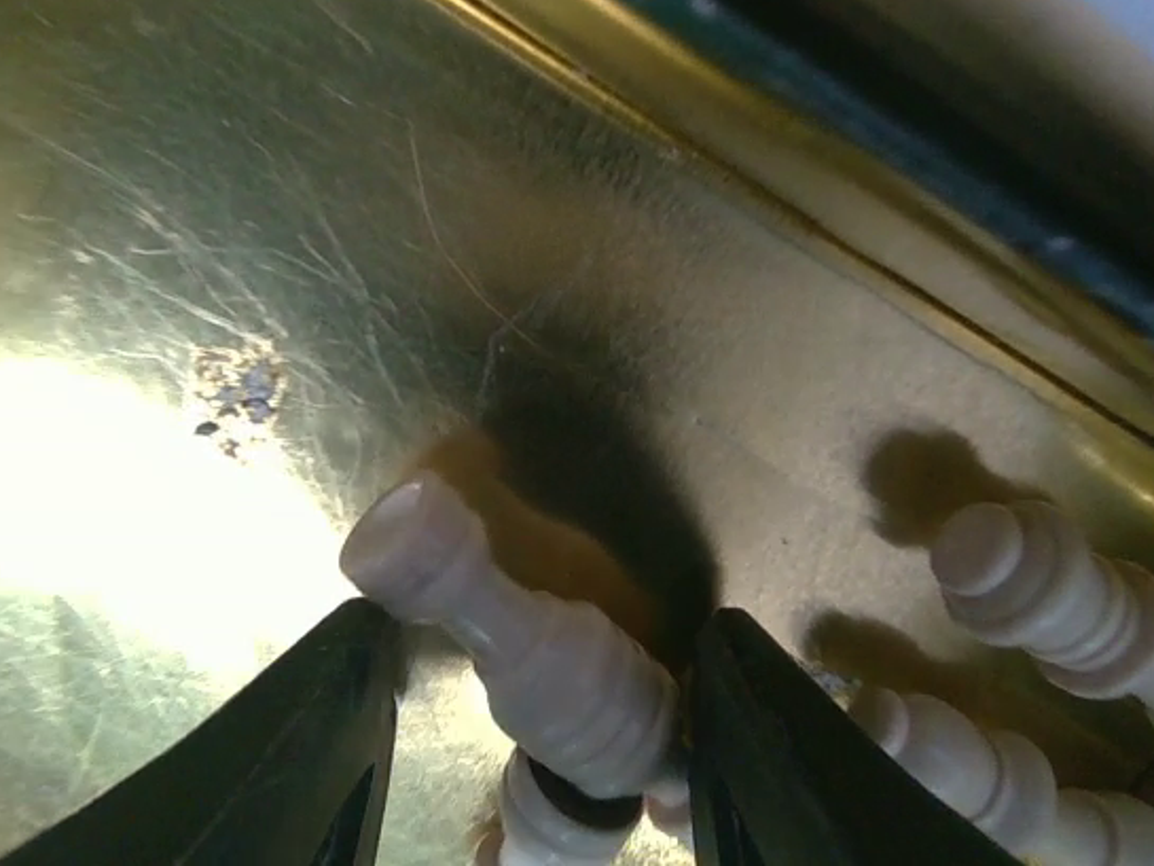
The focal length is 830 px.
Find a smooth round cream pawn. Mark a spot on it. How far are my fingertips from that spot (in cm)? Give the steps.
Where the fingertips would meet: at (554, 636), depth ≈ 9.6 cm
Smooth round cream pawn: at (1023, 581), depth ≈ 7.8 cm
Forward = object depth - fingertip depth = 7.8 - 9.6 = -1.8 cm
Right of the fingertips ≈ 4.5 cm
Down from the fingertips ≈ -1.1 cm
Total distance = sqrt(forward^2 + right^2 + down^2) = sqrt((-1.8)^2 + 4.5^2 + (-1.1)^2) = 5.0 cm
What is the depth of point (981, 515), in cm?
8.3
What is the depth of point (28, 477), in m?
0.091
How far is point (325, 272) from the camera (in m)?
0.087
